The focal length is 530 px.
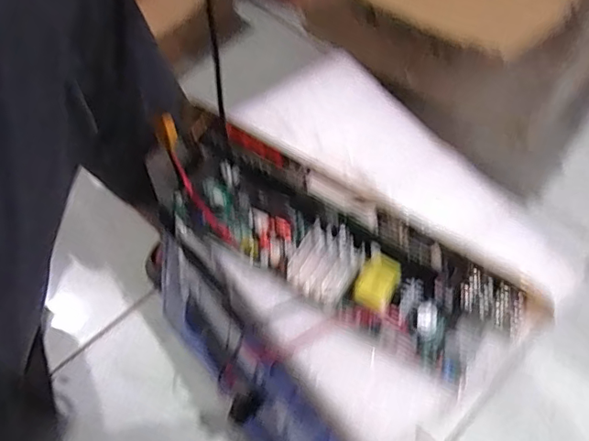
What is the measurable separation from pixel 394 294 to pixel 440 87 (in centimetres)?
48.2

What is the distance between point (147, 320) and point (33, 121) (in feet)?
1.298

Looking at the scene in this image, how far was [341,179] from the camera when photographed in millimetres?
351

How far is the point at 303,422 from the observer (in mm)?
408

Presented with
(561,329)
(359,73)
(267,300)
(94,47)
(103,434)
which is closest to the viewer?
(94,47)

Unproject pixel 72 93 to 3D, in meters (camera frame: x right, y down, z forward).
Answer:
(-0.142, -0.081, 0.342)

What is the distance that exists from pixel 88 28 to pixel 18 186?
0.113 m

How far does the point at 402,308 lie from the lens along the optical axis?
1.135 feet

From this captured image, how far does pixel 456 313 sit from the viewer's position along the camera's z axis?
339 mm

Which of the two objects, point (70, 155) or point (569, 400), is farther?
point (569, 400)

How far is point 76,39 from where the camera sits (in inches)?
12.68

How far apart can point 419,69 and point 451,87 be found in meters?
0.051

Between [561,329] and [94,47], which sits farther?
[561,329]

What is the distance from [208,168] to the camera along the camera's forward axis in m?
0.402

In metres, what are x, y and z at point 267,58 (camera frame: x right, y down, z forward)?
(-0.051, -0.312, 1.027)

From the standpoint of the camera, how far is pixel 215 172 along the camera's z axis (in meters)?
0.401

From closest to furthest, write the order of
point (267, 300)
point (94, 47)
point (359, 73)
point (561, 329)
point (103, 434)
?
point (94, 47) < point (267, 300) < point (359, 73) < point (103, 434) < point (561, 329)

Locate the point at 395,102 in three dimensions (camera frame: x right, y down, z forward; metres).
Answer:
(0.090, -0.104, 0.474)

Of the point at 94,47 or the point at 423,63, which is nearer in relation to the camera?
the point at 94,47

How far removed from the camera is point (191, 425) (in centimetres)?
63.0

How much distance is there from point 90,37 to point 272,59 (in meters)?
0.726

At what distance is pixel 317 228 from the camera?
1.227ft

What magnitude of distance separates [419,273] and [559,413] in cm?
45.5
